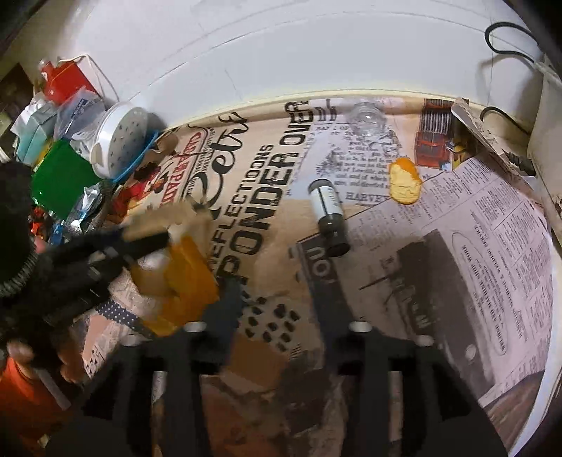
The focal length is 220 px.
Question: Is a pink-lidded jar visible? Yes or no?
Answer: No.

Question: From where this photo was taken, how far away is the small white-labelled bottle in mm?
Answer: 196

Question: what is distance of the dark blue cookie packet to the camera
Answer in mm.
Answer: Not in view.

